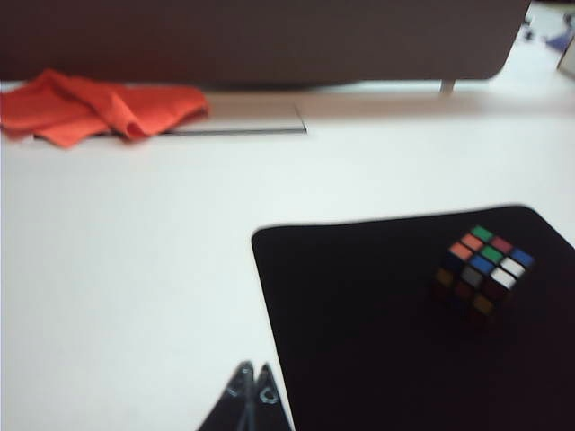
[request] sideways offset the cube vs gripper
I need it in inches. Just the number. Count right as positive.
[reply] 6.5
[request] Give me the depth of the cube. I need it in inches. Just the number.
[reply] 13.7
